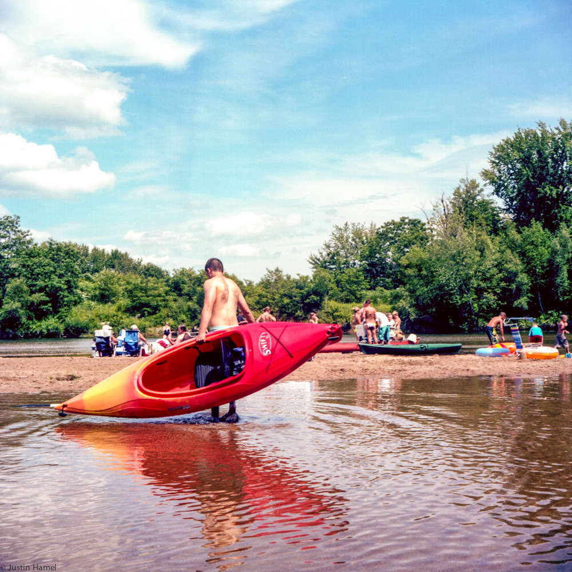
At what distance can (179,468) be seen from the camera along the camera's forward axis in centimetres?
542

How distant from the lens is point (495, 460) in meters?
5.45

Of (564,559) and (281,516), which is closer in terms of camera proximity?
(564,559)

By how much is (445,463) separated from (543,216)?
183 feet

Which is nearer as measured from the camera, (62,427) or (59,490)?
(59,490)

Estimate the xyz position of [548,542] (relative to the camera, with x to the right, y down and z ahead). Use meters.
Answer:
(1.63, 1.60, 3.44)

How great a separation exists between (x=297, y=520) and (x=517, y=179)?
5819 centimetres

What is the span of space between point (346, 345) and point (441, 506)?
66.6 feet

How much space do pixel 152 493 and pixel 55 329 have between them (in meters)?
58.2

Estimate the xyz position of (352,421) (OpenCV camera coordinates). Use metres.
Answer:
(0.92, 1.87, 7.60)

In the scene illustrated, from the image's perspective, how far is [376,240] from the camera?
71.5m

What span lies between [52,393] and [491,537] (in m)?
9.72

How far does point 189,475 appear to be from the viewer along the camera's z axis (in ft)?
16.8

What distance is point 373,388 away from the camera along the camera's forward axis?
37.7 feet

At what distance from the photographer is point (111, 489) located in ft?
15.6

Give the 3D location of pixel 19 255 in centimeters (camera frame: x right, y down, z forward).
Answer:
(-3104, -350, 6438)

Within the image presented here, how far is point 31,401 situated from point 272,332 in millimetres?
5189

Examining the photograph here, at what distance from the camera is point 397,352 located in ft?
59.9

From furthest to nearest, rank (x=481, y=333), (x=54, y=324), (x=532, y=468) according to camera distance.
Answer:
1. (x=54, y=324)
2. (x=481, y=333)
3. (x=532, y=468)

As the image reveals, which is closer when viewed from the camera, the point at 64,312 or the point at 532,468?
the point at 532,468

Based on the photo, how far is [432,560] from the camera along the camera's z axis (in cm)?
322

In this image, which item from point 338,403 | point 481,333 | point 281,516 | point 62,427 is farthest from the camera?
point 481,333

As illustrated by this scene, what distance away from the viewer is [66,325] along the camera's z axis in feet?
192
